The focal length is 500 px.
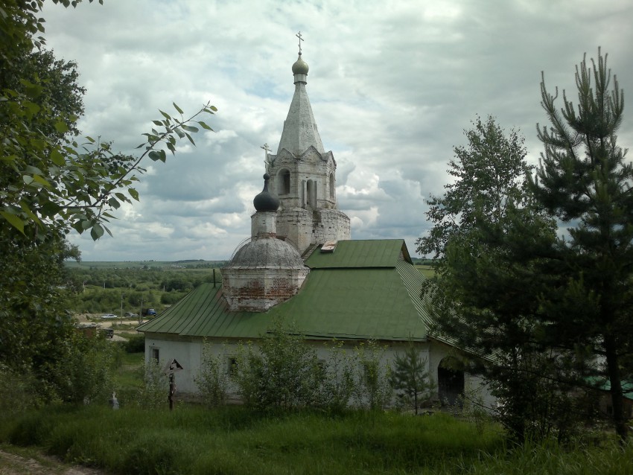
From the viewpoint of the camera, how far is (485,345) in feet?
24.5

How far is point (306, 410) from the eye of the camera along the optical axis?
33.7ft

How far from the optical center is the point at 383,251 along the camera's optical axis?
19.6m

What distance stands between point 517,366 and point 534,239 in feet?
6.49

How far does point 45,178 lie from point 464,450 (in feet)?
23.0

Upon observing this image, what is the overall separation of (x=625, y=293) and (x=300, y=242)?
16226 mm

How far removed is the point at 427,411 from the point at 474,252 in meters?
5.20

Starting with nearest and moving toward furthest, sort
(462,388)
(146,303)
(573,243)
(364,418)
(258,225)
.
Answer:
(573,243)
(364,418)
(462,388)
(258,225)
(146,303)

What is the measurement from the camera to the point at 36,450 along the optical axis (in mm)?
9461

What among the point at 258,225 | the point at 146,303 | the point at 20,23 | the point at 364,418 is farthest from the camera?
the point at 146,303

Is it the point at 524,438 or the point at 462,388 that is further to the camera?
the point at 462,388

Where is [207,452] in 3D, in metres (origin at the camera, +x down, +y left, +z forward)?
(3.28, 1.66, 7.66)

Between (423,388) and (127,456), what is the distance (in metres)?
7.09

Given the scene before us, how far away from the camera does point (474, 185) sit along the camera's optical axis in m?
16.0

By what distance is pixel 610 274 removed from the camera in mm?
6383

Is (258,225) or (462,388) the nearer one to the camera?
(462,388)

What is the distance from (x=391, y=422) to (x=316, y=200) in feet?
48.1

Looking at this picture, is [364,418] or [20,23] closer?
[20,23]

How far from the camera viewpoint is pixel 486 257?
7.61 meters

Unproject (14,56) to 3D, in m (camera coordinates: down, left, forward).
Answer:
(-2.26, 3.76, 6.25)

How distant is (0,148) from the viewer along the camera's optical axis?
434cm

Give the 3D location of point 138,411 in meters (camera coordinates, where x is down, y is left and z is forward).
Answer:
(3.71, 3.79, 10.70)

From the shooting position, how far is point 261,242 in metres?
18.8
